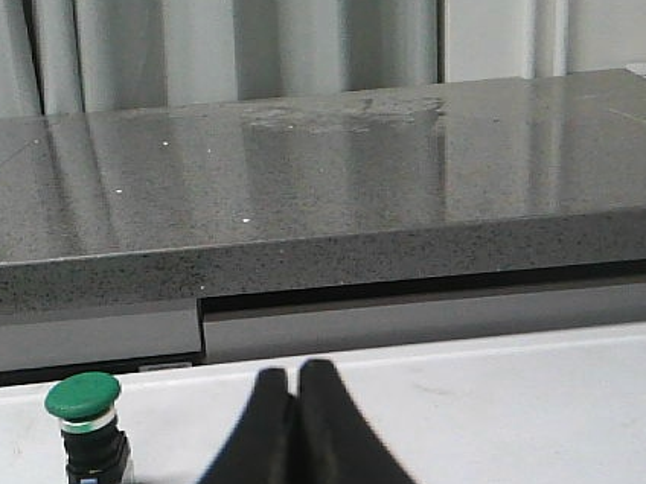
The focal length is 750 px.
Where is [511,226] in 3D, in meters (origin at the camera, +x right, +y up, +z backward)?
(0.134, 0.012, -0.545)

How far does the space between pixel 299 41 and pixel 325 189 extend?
22.65 inches

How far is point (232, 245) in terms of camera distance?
1.730 feet

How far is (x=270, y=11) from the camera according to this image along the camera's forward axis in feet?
3.738

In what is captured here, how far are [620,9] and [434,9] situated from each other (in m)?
0.276

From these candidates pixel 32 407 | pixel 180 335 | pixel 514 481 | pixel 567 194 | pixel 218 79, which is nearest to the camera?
pixel 514 481

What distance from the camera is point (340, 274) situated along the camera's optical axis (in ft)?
1.782

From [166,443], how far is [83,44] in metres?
0.767

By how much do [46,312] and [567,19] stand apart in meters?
0.908

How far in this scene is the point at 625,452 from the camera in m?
0.451

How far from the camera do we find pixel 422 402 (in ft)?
1.663

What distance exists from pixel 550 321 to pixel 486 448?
0.168m

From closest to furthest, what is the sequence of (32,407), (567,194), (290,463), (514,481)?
(290,463), (514,481), (32,407), (567,194)

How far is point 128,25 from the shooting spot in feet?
3.601

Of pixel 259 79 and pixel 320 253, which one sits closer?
pixel 320 253

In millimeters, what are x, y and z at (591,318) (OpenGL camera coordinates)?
(208, -59, -599)

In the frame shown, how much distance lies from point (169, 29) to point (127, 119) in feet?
0.632

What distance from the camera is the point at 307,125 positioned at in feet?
3.003

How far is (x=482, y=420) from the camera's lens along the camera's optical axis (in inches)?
19.13

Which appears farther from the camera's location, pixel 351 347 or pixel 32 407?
pixel 351 347

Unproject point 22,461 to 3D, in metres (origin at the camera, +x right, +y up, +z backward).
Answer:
(-0.187, -0.137, -0.466)

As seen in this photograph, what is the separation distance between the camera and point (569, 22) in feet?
3.750

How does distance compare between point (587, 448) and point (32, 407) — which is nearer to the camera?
point (587, 448)
